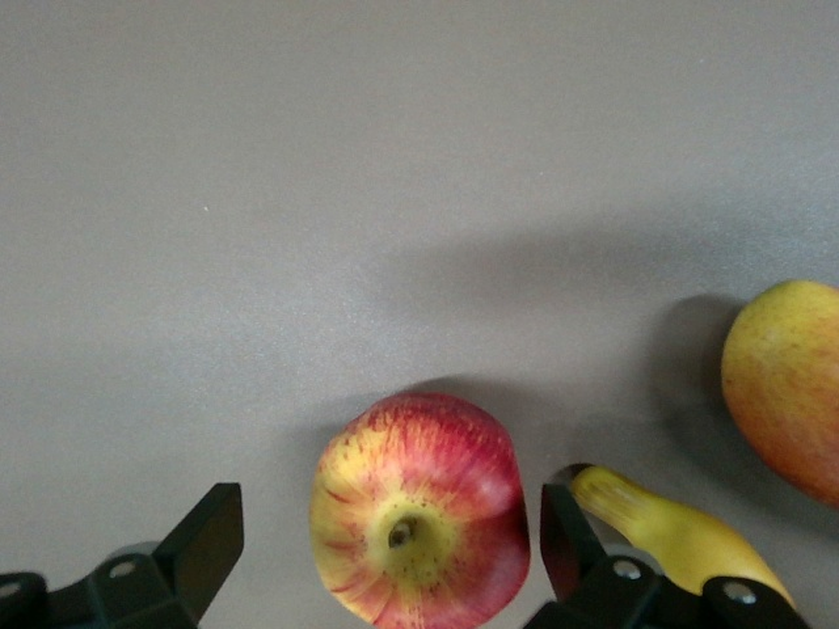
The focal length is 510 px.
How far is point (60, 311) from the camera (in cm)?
22.2
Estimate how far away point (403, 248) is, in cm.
20.2
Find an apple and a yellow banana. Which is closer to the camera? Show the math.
Apple: pixel (417, 518), depth ~ 14.1 cm
Yellow banana: pixel (695, 547), depth ~ 16.7 cm
Compare the depths: 14.1 < 16.7
Closer: apple
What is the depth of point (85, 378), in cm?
22.2
